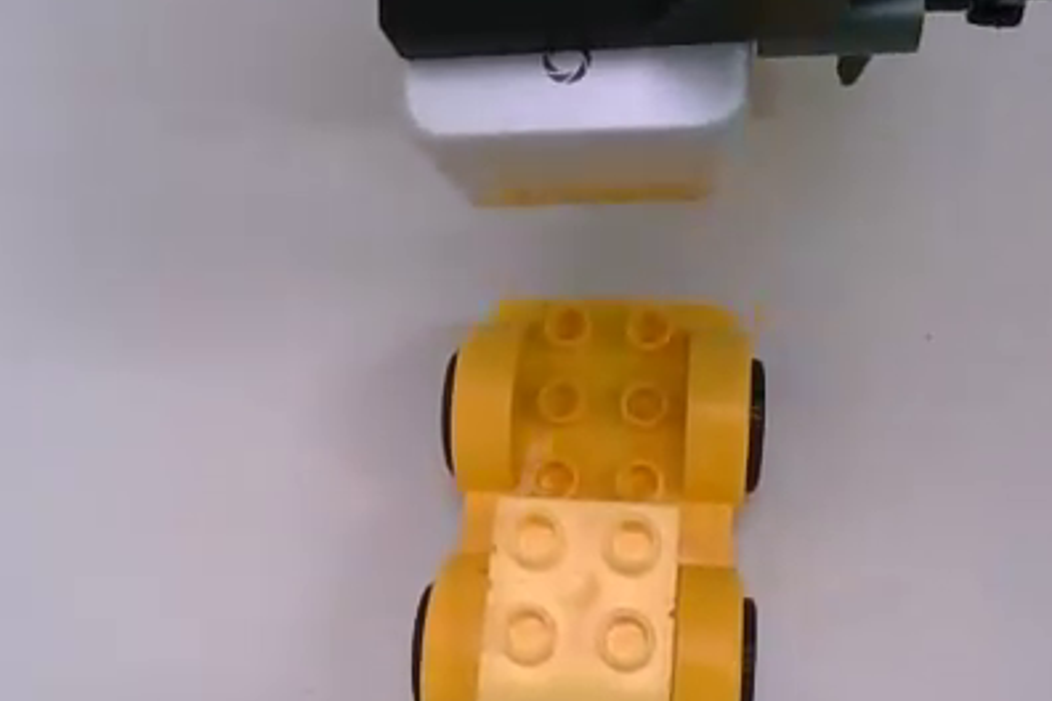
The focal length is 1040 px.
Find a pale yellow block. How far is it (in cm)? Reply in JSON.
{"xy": [575, 651], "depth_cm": 16.8}
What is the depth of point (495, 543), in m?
0.175
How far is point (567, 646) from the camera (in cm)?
16.9
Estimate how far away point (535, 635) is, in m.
0.170
